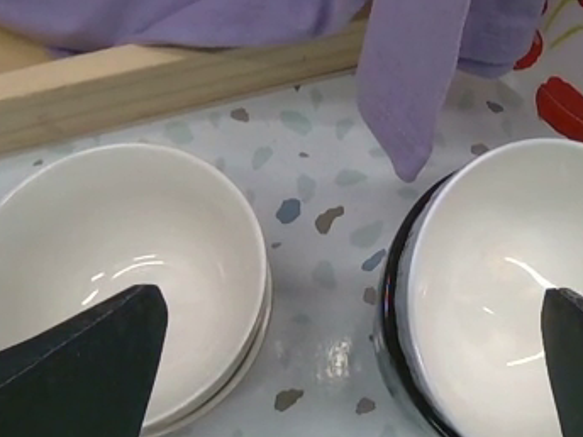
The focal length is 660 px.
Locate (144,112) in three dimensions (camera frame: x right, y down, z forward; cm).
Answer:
(-7.9, -5.8, 37.6)

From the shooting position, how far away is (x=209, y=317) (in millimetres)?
304

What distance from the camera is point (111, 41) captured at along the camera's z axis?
36.0 centimetres

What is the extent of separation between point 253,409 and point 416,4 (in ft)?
0.70

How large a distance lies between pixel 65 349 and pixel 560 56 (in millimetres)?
239

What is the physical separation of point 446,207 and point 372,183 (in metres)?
0.14

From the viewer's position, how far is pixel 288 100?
0.39m

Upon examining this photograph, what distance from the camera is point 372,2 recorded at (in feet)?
0.83

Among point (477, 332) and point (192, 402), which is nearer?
point (192, 402)

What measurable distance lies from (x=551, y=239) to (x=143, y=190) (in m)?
0.18

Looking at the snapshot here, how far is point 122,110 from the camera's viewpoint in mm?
368

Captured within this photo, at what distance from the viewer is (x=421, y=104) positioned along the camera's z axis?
0.22 meters

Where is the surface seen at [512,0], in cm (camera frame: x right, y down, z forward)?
(8.5, -8.4, 24.3)

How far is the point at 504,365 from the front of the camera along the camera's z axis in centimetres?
26.1

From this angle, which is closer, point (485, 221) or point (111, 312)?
point (111, 312)

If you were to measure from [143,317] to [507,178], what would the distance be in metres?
0.15

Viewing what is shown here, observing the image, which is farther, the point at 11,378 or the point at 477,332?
the point at 477,332

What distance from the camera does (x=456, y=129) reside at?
0.38m

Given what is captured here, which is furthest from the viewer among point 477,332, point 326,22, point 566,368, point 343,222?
point 343,222

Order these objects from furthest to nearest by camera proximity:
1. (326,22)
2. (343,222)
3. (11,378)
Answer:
(343,222), (326,22), (11,378)

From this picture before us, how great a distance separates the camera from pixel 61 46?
38.2cm

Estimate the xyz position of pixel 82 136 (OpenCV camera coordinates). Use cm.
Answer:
(-11.3, -4.5, 38.0)

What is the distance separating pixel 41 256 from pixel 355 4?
0.544 ft
